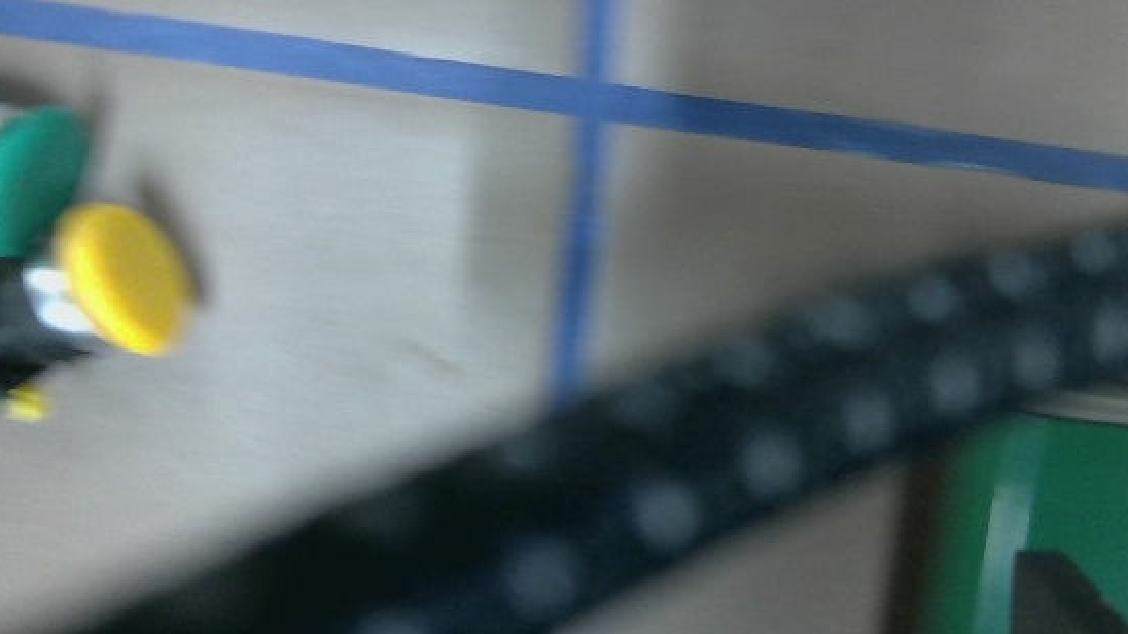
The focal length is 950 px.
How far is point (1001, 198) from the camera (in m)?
0.268
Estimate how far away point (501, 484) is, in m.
0.154
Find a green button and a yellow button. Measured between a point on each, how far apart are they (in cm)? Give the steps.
Green button: at (29, 163), depth ≈ 22.6 cm
Yellow button: at (130, 283), depth ≈ 23.1 cm
Gap in the image plane ≈ 3.6 cm
Depth gap = 23.1 - 22.6 = 0.5 cm
Total distance = sqrt(gap in the image plane^2 + depth gap^2) = sqrt(3.6^2 + 0.5^2) = 3.6 cm
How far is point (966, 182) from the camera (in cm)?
26.6
